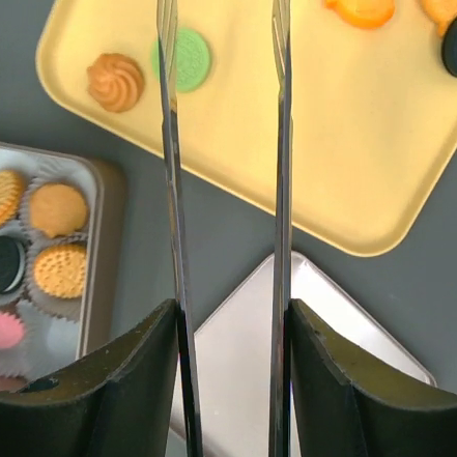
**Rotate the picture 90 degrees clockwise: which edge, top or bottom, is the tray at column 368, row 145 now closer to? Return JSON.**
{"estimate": "bottom"}

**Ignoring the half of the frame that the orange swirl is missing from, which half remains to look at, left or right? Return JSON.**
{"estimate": "left"}

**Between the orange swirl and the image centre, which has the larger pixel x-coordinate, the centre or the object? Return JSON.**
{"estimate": "the centre"}

